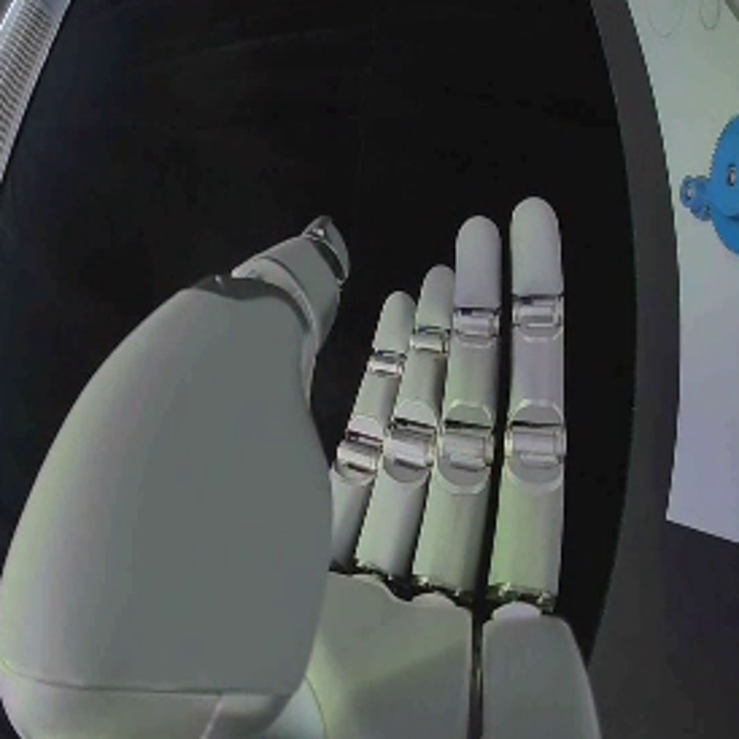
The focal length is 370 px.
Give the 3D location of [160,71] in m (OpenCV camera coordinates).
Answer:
(-0.474, -0.590, 0.678)

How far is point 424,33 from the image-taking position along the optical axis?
2.098 feet

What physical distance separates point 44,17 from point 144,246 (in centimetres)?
107.7

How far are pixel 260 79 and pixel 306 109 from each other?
0.428 feet

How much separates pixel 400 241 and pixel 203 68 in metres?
0.563

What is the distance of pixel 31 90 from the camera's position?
2.423ft

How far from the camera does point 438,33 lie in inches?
25.10

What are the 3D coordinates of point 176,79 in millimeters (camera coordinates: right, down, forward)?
(-419, -550, 670)

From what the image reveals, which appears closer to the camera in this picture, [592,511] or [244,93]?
[592,511]

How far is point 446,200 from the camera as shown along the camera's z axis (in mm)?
599

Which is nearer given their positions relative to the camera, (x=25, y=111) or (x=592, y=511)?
(x=592, y=511)

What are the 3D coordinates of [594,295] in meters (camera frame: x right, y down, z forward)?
(0.362, -0.088, 0.537)

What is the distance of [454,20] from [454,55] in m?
0.087

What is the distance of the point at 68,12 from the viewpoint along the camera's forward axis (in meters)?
0.765

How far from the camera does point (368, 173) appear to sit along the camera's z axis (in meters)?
0.615

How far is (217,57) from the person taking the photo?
668 mm

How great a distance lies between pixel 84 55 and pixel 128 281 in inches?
28.39

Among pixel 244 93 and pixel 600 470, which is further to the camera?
pixel 244 93

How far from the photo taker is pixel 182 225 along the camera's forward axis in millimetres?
628

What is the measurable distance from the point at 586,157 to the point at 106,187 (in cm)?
99.7

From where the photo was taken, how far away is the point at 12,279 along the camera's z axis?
64.8cm
